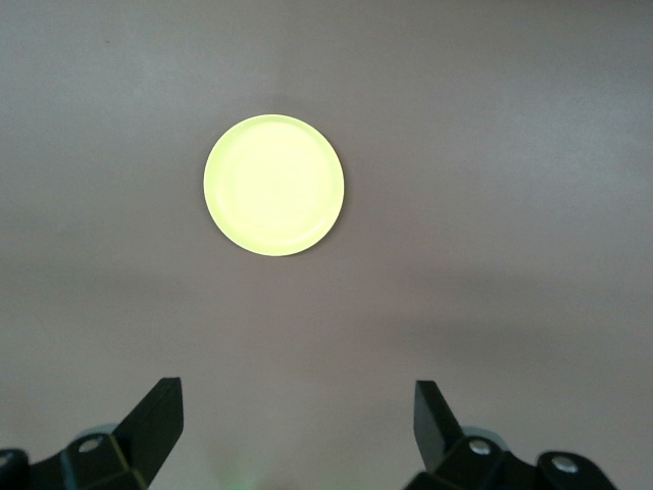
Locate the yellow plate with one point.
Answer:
(274, 186)

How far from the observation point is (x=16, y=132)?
0.53 m

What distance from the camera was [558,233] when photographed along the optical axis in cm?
54.5

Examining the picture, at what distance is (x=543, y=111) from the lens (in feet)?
1.69

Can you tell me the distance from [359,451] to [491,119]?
1.713ft

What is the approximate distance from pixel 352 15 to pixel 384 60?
6.7cm

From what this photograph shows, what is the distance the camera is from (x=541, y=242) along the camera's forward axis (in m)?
0.55

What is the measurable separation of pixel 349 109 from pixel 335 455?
51.5cm

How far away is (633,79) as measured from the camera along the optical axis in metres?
0.51

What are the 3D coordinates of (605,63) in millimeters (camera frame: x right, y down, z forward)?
(356, -235, 503)

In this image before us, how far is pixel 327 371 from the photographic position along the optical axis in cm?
58.7

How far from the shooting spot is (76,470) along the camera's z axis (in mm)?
97

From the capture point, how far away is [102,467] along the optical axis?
9.8cm

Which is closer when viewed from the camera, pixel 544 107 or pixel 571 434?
pixel 544 107

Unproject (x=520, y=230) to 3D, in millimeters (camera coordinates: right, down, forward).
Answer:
(266, -23, 545)

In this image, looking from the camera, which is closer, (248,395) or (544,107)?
(544,107)

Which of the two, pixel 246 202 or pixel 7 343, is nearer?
pixel 246 202

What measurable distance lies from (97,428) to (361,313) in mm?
451
